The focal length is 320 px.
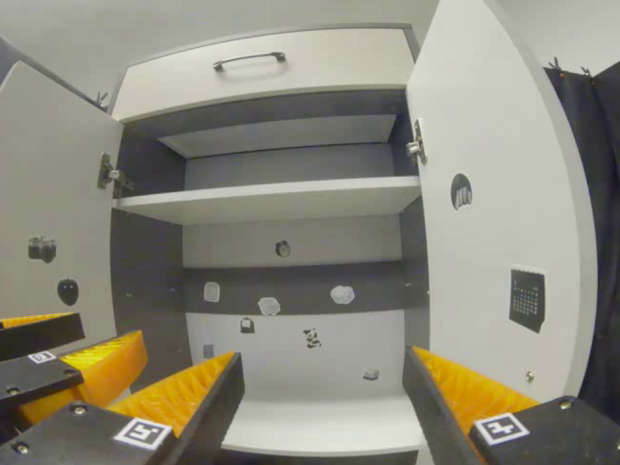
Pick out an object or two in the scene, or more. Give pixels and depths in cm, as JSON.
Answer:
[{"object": "bottom shelf", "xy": [320, 428], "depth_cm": 42.8}]

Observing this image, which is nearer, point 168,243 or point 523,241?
point 523,241

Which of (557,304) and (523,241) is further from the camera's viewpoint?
(523,241)

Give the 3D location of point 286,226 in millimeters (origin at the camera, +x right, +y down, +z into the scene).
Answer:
(-47, -14, 626)

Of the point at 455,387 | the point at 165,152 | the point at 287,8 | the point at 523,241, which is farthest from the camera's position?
the point at 287,8

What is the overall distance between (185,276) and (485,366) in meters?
0.602

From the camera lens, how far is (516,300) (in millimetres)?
158

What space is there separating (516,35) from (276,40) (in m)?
0.388

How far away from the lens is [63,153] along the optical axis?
0.994 ft

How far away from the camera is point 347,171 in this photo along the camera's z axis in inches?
25.19

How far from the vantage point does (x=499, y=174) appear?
0.177m

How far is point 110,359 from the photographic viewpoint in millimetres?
116

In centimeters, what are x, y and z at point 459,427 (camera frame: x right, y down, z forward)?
(4.5, 6.9, 6.9)

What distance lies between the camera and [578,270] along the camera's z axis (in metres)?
0.103

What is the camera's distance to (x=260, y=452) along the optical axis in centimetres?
35.9

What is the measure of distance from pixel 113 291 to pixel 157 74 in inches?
15.95

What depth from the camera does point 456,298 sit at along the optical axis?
0.261 meters

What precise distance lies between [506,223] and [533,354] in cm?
9.7
